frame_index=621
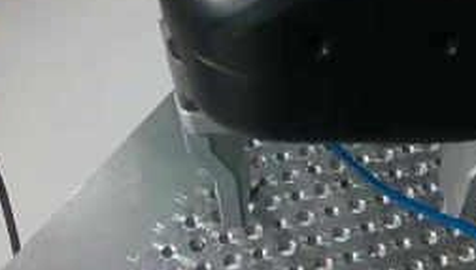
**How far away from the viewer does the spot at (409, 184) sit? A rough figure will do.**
~301 millimeters

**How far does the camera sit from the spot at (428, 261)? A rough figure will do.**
~270 millimeters

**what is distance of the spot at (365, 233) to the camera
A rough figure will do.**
~283 millimeters

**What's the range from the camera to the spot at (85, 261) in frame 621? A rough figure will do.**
~280 millimeters

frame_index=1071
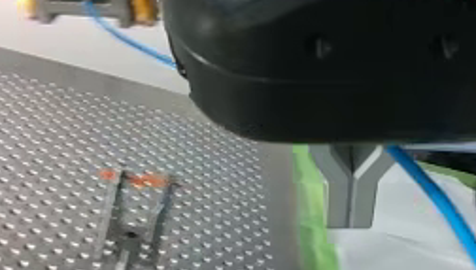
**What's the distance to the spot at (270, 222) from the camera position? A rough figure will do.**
~591 millimeters

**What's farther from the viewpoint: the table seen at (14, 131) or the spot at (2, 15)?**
The spot at (2, 15)

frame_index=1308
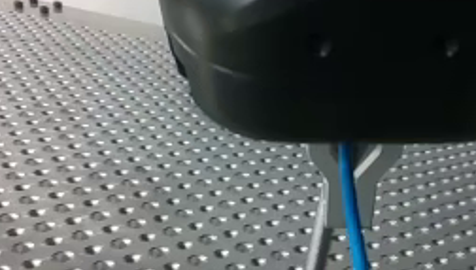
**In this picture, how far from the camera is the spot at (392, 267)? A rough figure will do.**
~304 millimeters

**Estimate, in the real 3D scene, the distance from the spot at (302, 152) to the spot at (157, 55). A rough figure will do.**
~228 millimeters

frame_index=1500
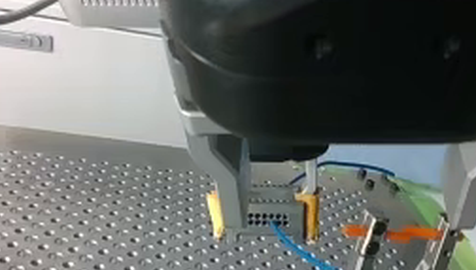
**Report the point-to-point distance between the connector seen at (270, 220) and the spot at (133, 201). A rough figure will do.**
~211 millimeters

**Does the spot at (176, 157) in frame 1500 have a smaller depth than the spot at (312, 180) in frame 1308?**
No

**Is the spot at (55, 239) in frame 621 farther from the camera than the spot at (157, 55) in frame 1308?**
No

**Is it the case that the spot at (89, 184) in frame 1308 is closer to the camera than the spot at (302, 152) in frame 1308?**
Yes

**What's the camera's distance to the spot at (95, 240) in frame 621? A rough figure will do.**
~288 millimeters

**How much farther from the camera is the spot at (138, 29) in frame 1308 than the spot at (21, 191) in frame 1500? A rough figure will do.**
178 millimeters

